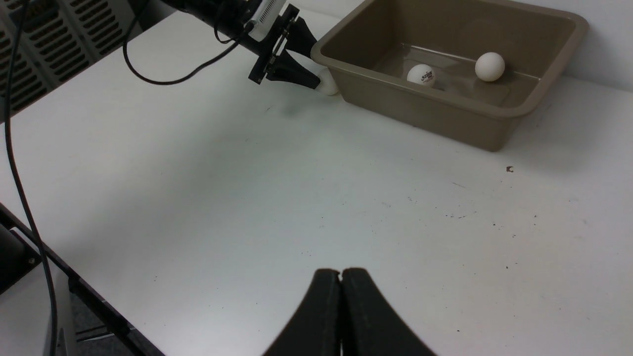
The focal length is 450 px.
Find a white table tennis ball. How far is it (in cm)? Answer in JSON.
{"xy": [491, 63], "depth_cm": 63.3}
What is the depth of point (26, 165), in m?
0.70
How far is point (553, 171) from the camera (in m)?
0.54
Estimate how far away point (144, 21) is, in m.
1.18
